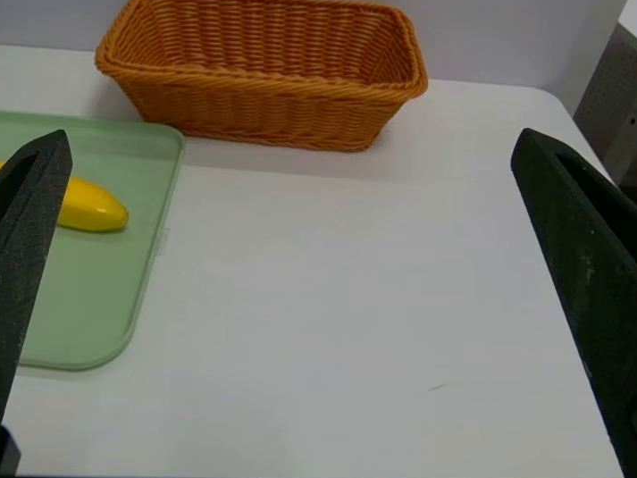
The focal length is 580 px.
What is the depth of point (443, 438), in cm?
33.4
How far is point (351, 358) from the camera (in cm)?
37.4
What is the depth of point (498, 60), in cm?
65.2
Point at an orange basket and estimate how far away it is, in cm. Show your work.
Location: (312, 92)
Edges: (95, 56), (426, 82)
Span in pixels = √((426 − 95)² + (82 − 56)²) = 332 px
Actual span ≈ 28.5 cm
Distance = focal length × actual span ÷ span in pixels = 580 × 28.5 ÷ 332 = 49.8 cm
